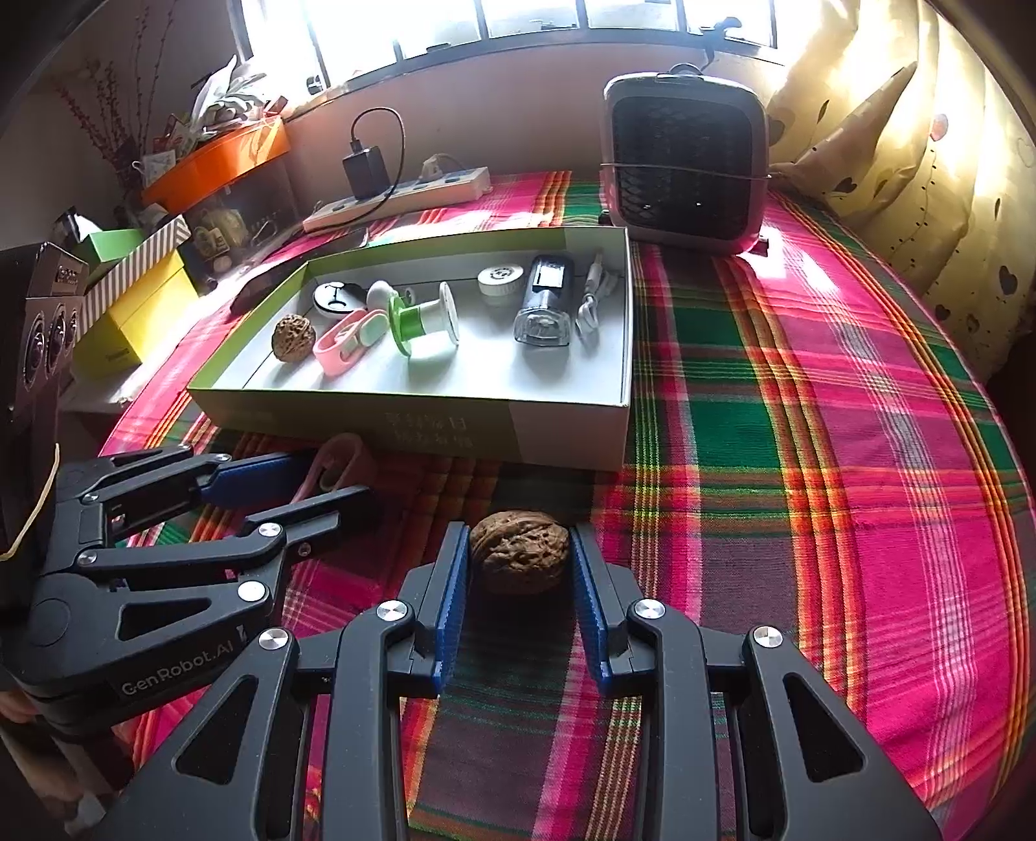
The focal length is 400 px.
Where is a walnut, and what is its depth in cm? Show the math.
Location: (519, 550)
Endpoints: (519, 510), (519, 594)
Size in the image = 594 - 510 = 84 px
Actual size ≈ 2.4 cm
Depth = focal length · actual size / size in the image = 400 · 2.4 / 84 = 11.4 cm
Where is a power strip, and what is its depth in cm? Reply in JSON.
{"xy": [465, 185], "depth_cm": 38.1}
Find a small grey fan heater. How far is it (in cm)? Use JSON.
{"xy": [685, 135], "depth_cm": 18.2}
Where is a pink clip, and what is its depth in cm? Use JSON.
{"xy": [340, 349], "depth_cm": 20.1}
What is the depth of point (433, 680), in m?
0.064
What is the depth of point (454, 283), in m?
0.251
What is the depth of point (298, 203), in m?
0.569
